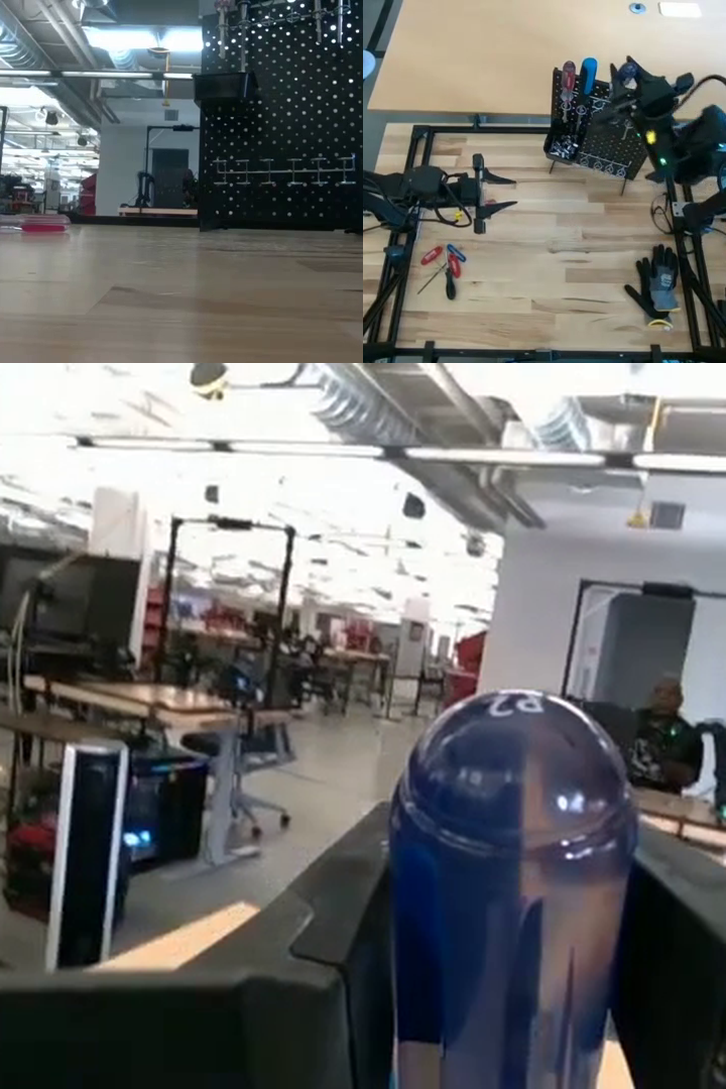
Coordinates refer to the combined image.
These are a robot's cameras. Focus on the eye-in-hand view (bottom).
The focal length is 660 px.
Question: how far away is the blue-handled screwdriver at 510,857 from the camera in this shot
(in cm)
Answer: 7.3 cm

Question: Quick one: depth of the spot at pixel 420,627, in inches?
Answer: 203.9 in

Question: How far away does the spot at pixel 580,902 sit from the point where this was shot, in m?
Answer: 0.075 m

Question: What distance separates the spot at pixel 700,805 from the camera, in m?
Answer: 2.866 m

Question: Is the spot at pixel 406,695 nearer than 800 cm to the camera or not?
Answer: yes

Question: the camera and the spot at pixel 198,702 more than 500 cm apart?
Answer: no

